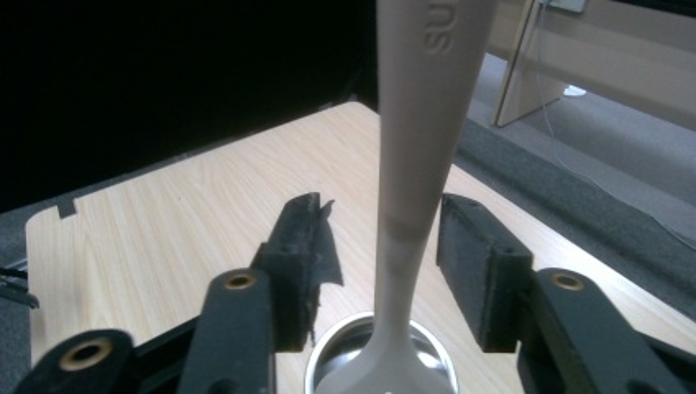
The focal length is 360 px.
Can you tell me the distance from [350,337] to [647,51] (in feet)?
5.65

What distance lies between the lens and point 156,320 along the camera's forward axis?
15.72 inches

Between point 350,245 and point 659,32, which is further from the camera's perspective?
point 659,32

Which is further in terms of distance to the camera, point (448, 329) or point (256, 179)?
point (256, 179)

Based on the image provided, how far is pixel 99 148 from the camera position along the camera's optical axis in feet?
2.41

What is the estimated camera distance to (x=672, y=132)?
6.707ft

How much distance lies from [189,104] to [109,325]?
532mm

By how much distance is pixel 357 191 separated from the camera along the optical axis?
55.9cm

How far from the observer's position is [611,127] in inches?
82.36

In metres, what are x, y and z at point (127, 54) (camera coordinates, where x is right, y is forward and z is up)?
(-0.423, 0.680, 0.272)

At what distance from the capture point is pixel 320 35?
89.2 cm

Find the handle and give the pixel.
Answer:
(414, 164)

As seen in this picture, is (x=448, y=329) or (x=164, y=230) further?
(x=164, y=230)

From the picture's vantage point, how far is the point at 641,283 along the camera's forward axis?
1.32 meters

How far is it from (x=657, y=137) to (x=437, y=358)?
7.877 feet

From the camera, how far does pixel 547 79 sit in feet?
6.88

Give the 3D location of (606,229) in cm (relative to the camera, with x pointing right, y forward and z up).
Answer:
(110.5, 151.0, -13.8)

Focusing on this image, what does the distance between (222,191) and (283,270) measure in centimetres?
52.1
